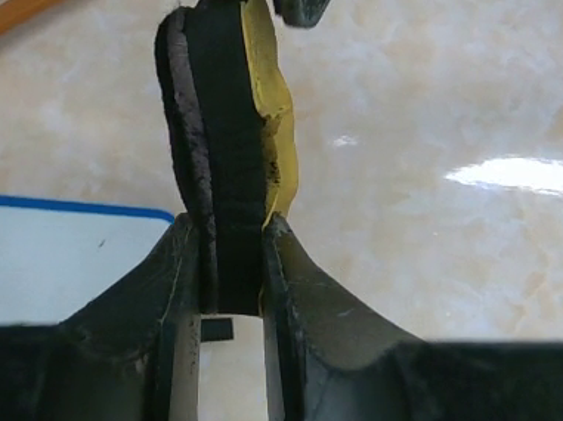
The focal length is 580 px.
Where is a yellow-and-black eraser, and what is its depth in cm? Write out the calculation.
Location: (229, 124)
Edges: (173, 166), (295, 145)
Span in the image = sqrt((295 - 173)**2 + (166 - 145)**2) = 124 px
Actual span ~ 2.7 cm
Distance = focal length * actual span / span in the image = 580 * 2.7 / 124 = 12.6 cm
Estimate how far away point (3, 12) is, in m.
0.42
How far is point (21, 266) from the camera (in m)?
0.28
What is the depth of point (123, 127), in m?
0.40
